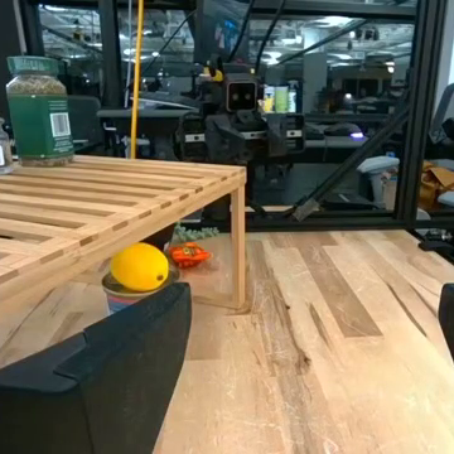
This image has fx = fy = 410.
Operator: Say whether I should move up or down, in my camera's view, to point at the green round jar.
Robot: Up
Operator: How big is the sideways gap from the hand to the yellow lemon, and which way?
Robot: Left: 14.2 cm
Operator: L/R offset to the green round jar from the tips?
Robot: Left: 24.2 cm
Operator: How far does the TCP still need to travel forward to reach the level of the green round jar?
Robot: About 32.8 cm
